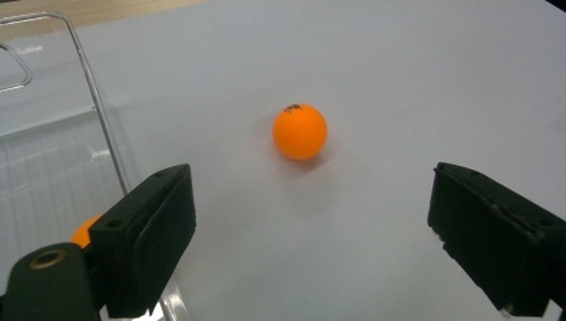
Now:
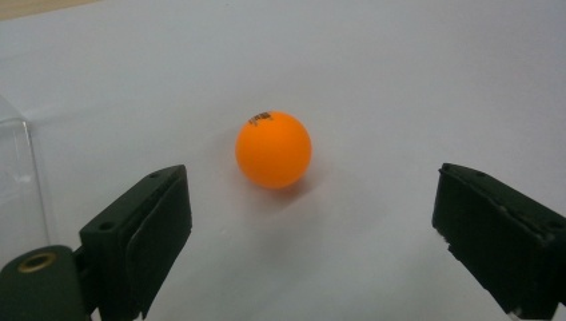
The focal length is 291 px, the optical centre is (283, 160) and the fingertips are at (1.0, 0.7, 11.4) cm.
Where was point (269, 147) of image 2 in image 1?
[299, 128]
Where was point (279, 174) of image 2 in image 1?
[303, 150]
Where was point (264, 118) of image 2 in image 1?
[296, 108]
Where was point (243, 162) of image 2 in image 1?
[277, 140]
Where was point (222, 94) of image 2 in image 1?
[257, 89]
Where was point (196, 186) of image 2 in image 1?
[241, 157]
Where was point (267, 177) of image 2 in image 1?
[294, 151]
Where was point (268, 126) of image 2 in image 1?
[298, 114]
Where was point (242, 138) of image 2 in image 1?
[278, 122]
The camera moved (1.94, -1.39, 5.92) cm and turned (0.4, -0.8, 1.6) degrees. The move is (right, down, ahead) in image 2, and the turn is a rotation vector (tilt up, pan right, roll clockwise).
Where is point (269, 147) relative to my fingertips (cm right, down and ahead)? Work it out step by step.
Same point in image 1: (299, 128)
Lens distortion: small
Without the rotation = (299, 128) rotated by (-0.4, 0.8, -1.6) degrees = (302, 130)
Shift in x = 302 - 269 = 33 px
Pixels from centre = 302 - 283 = 19 px
Depth = (focal length * move right - pixels from centre * move ahead) / shift = (291 * 1.94 - 19 * 5.92) / 33 = (564.54 - 112.48) / 33 = 452.06 / 33 = 13.7 cm
Right of the camera = (x - centre x) * depth / focal length = (269 - 283) * 13.7 / 291 = -0.7 cm
Down from the camera = (y - centre y) * depth / focal length = (147 - 160) * 13.7 / 291 = -0.6 cm
From the fingertips = (right, down, depth) - fingertips = (-0.7, -0.6, 13.7) - (1.0, 0.7, 11.4) = (-1.7, -1.3, 2.3) cm
Between the fingers? no
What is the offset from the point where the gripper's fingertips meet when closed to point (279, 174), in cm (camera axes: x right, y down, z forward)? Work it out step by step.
Same point in image 1: (303, 150)
Lens distortion: small
Without the rotation = (303, 150) rotated by (-0.4, 0.8, -1.6) degrees = (307, 151)
Shift in x = 307 - 279 = 28 px
Pixels from centre = 307 - 283 = 24 px
Depth = (focal length * move right - pixels from centre * move ahead) / shift = (291 * 1.94 - 24 * 5.92) / 28 = (564.54 - 142.08) / 28 = 422.46 / 28 = 15.1 cm
Right of the camera = (x - centre x) * depth / focal length = (279 - 283) * 15.1 / 291 = -0.2 cm
Down from the camera = (y - centre y) * depth / focal length = (174 - 160) * 15.1 / 291 = 0.7 cm
From the fingertips = (right, down, depth) - fingertips = (-0.2, 0.7, 15.1) - (1.0, 0.7, 11.4) = (-1.2, 0.0, 3.7) cm
Between the fingers? no
